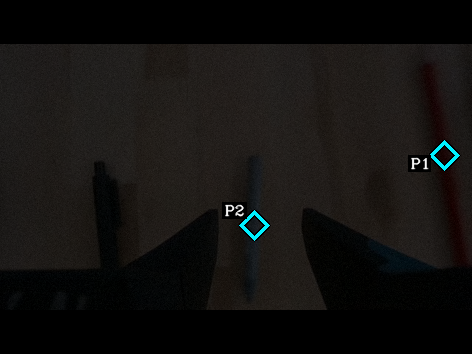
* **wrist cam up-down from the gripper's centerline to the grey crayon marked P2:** down by 0.02 m
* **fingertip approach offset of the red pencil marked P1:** 0.04 m
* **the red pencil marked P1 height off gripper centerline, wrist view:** up by 0.02 m
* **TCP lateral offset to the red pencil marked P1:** right by 0.11 m
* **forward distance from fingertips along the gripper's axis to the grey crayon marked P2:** 0.03 m
